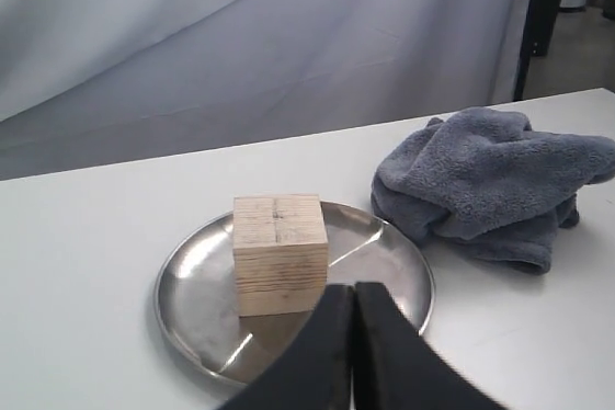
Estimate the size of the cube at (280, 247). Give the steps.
Physical span ≈ 10.9 cm
Opposite edges: (277, 195), (284, 313)
Apparent span = √((284 − 277)² + (313 − 195)²) = 118 px
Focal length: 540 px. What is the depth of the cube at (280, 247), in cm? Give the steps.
Depth = focal length × physical span ÷ apparent span = 540 × 10.9 ÷ 118 = 49.9 cm
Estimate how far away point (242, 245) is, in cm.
45.6
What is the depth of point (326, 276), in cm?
48.2
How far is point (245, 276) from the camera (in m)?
0.467
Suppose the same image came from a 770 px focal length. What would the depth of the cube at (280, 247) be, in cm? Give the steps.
Depth = focal length × physical span ÷ apparent span = 770 × 10.9 ÷ 118 = 71.1 cm
